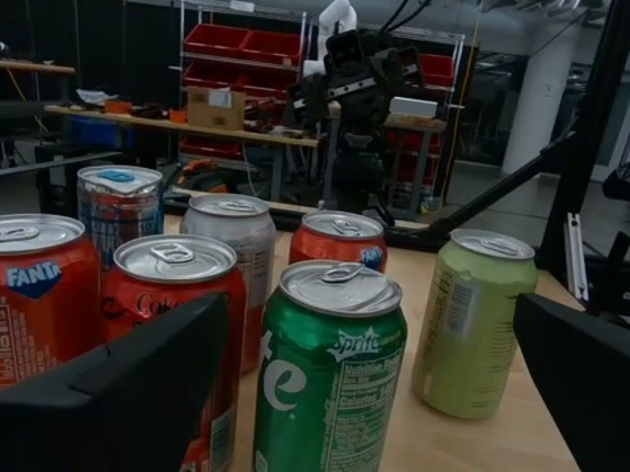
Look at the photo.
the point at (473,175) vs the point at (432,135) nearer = point at (432,135)
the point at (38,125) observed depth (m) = 3.45
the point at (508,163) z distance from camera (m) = 4.29
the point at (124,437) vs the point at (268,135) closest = point at (124,437)
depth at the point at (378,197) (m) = 0.76
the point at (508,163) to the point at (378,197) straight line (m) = 4.05
